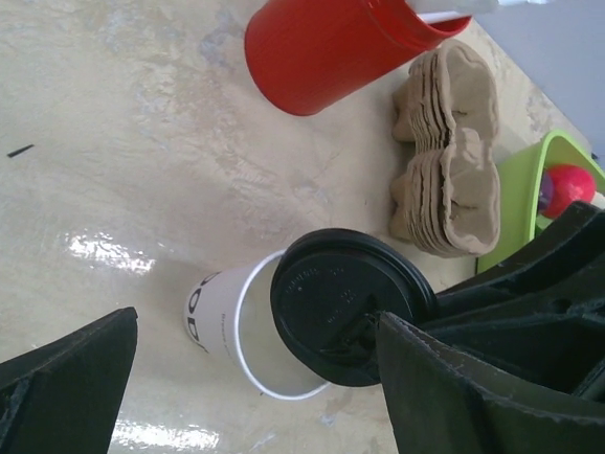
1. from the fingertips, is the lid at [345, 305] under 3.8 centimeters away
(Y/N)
N
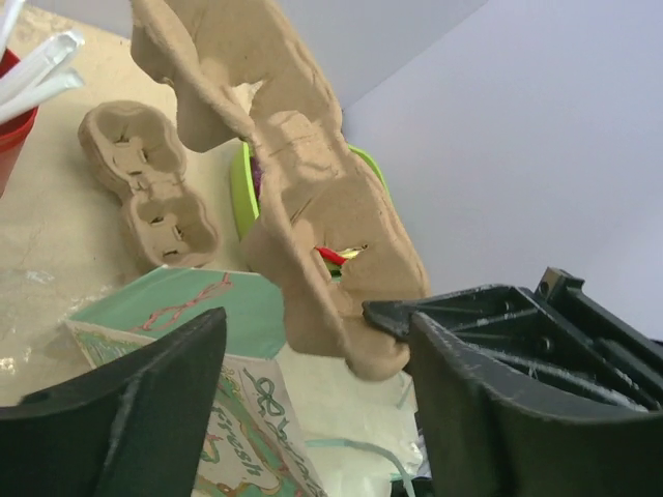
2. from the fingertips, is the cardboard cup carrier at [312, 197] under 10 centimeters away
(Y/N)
Y
